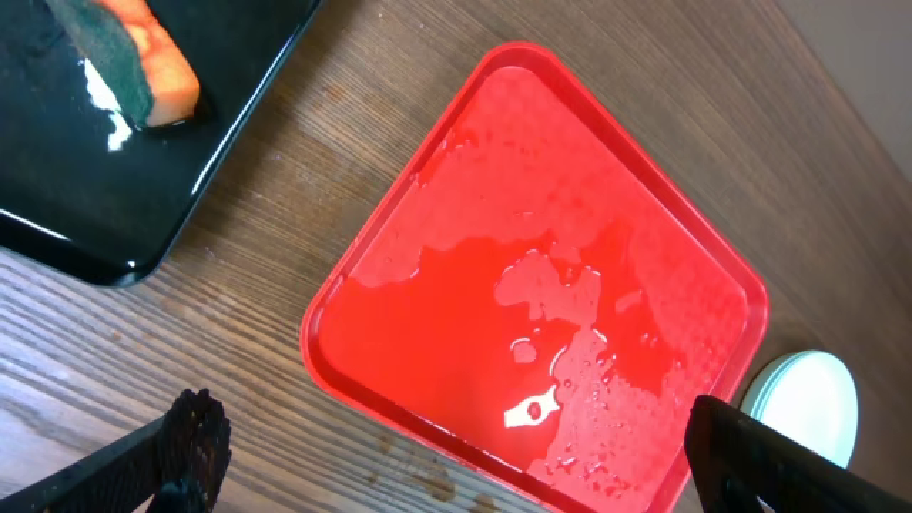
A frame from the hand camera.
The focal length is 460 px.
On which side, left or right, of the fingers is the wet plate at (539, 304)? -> right
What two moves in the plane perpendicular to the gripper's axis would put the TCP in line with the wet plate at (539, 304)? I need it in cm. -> right by 6.8 and down by 13.1
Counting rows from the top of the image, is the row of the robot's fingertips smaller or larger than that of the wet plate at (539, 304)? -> larger
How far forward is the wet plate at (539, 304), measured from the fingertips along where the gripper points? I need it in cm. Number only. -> 25.8
